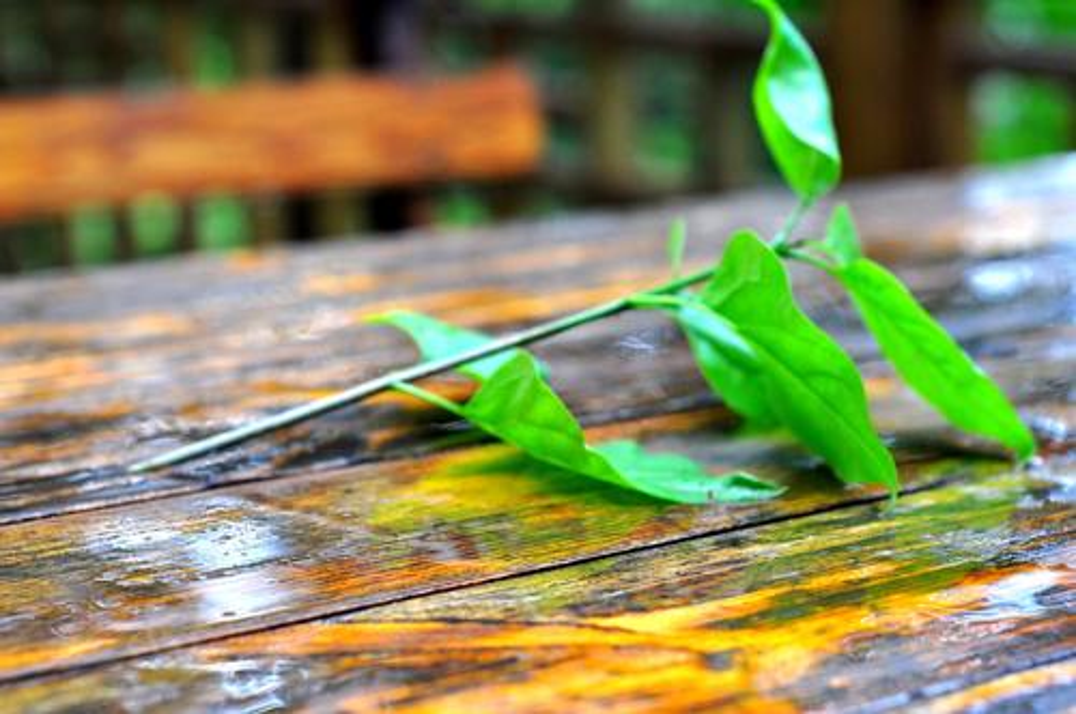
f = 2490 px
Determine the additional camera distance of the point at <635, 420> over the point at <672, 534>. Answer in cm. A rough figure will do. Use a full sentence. From the viewpoint, the point at <635, 420> is farther than the point at <672, 534> by approximately 8 cm.
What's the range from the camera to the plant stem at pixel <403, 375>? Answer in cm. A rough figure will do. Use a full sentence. The plant stem at pixel <403, 375> has a depth from the camera of 46 cm.
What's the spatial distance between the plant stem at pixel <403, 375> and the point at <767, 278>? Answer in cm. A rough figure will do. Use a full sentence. The direct distance between the plant stem at pixel <403, 375> and the point at <767, 278> works out to 8 cm.
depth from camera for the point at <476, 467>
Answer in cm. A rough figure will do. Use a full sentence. The z-distance from the camera to the point at <476, 467> is 46 cm.
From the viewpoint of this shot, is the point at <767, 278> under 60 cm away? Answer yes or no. yes
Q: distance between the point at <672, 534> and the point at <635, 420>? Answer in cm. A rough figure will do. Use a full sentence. As the crow flies, the point at <672, 534> to the point at <635, 420> is 8 cm.
